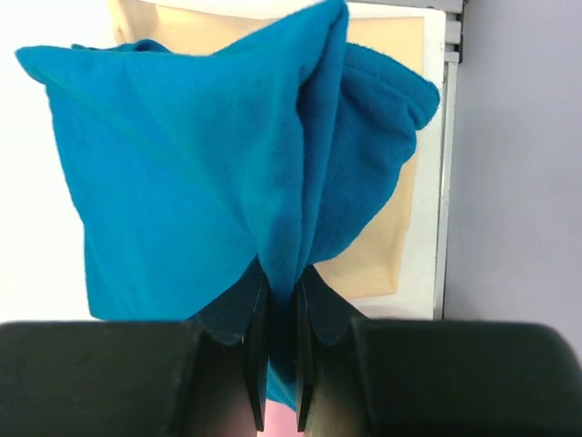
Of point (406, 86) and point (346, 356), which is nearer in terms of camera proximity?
point (346, 356)

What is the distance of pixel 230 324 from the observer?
0.08m

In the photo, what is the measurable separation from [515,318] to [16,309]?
0.46m

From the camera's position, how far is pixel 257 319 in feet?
0.28

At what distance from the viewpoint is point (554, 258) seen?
30.4 cm

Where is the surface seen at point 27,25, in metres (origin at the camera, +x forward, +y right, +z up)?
(0.274, -0.202, 0.148)

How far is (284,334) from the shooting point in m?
0.11

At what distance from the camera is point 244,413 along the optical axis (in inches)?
2.70

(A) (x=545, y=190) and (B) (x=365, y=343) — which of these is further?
(A) (x=545, y=190)

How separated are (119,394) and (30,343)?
0.01 metres

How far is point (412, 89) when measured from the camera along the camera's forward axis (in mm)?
138

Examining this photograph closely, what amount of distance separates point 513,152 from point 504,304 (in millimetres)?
151

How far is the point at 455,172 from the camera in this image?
413mm

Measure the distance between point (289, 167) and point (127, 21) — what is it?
0.25 m

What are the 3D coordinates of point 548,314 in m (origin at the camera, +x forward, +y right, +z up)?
(0.311, 0.228, -0.085)

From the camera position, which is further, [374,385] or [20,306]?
[20,306]

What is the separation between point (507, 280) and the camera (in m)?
0.35
